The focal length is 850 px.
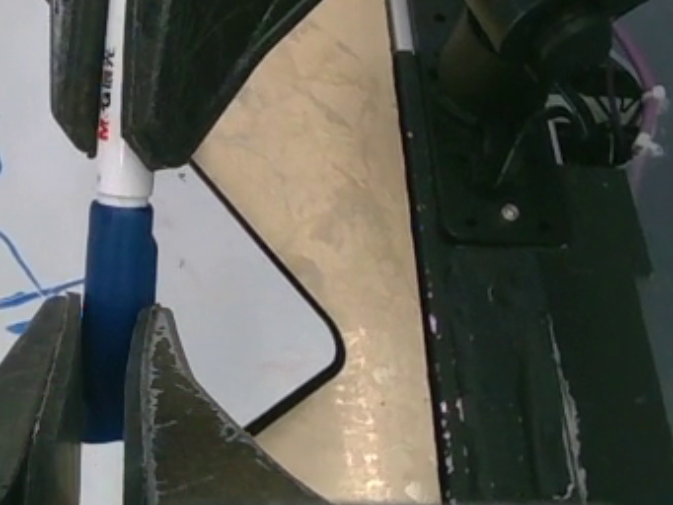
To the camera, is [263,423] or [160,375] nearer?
[160,375]

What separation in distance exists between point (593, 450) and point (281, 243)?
17.9 centimetres

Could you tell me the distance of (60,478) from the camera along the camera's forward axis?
85 mm

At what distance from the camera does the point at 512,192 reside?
0.49m

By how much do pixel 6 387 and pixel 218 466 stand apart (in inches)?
1.26

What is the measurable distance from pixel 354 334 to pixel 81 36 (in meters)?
0.33

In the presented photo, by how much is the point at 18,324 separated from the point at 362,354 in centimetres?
19.6

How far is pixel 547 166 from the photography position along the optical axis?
0.51 m

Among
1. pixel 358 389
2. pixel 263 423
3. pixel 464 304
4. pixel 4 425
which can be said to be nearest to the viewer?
pixel 4 425

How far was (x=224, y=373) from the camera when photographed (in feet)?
1.16

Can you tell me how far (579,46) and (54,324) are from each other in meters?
0.34

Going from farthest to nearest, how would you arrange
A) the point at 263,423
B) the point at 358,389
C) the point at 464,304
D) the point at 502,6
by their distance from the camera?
the point at 464,304
the point at 358,389
the point at 502,6
the point at 263,423

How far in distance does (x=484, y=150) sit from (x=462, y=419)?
5.90 inches

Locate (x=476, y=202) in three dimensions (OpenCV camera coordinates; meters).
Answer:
(0.073, -0.028, 0.486)

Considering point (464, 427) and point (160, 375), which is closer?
point (160, 375)

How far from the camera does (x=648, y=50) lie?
56.8 cm

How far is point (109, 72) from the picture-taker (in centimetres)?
13.0

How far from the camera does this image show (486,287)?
47.2cm

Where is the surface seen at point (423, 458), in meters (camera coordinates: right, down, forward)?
(0.038, 0.098, 0.431)

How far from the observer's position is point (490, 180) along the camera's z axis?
0.49 meters

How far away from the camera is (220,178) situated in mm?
467

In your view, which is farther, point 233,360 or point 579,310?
point 579,310

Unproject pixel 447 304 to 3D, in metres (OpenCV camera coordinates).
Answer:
(0.054, 0.026, 0.463)
